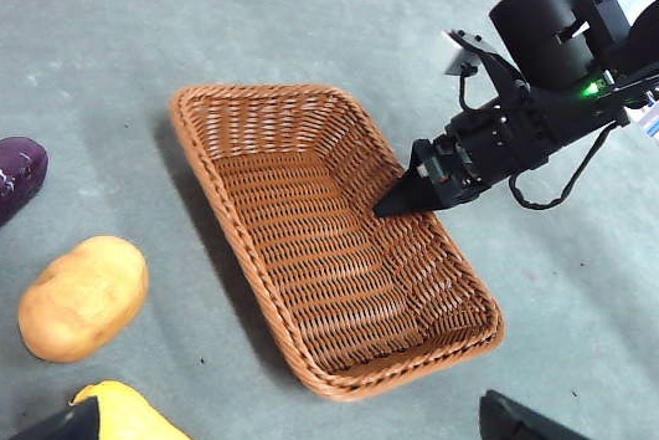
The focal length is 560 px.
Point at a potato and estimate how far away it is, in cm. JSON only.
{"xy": [91, 291], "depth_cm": 34.3}
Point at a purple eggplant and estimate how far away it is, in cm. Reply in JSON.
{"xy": [8, 173], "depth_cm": 39.2}
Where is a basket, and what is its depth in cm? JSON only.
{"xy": [372, 302], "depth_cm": 48.1}
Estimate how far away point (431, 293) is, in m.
0.482
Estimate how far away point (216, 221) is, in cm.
48.4
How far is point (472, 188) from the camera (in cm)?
43.9
